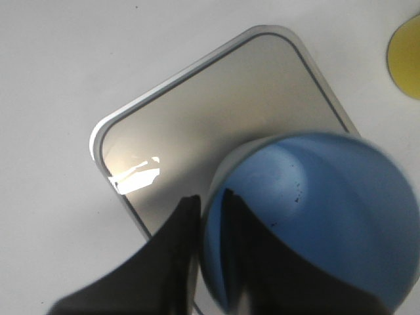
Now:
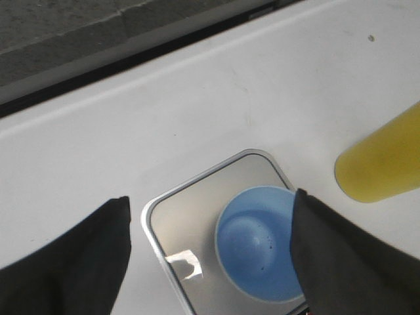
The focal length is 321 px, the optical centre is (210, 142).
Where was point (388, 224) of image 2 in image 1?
out of view
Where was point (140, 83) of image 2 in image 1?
out of view
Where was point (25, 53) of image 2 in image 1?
out of view
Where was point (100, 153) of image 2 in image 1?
[16, 43]
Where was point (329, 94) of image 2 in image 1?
out of view
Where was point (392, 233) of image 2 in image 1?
out of view
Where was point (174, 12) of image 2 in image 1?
out of view
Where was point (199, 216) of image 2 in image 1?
[184, 141]
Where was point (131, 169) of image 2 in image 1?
[72, 68]
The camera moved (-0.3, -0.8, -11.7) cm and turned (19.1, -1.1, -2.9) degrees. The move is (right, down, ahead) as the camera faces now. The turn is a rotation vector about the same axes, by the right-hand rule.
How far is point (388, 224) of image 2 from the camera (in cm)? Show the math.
Same point in image 1: out of view, so can't triangulate
Estimated depth ≈ 33.9 cm
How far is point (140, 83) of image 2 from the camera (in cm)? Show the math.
Same point in image 1: out of view, so can't triangulate
Estimated depth ≈ 37.4 cm
